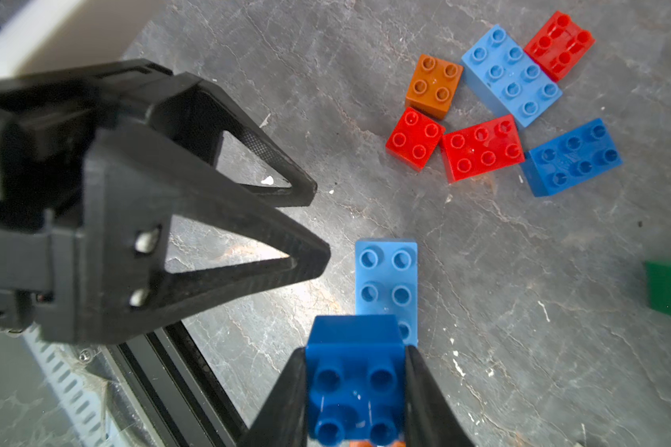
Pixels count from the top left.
Operator: Tell me the distance from the viewpoint to the light blue long brick located at (386,277). Answer in mm. Answer in JSON.
Robot: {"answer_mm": 135}
Operator: In this image, is the red square brick located at (412,138) narrower than 19 mm? Answer in JSON.
Robot: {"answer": false}
Operator: What's the distance to the dark blue oblong brick located at (571,158) from the camera position? Answer in mm. Answer in JSON.
Robot: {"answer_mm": 177}
Operator: what depth is the orange square brick located at (434,86) at
Answer in mm. Answer in JSON.
Robot: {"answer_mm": 189}
Operator: closer to camera: the dark blue square brick located at (356,387) or the red square brick located at (412,138)? Answer in JSON.
Robot: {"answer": "dark blue square brick"}
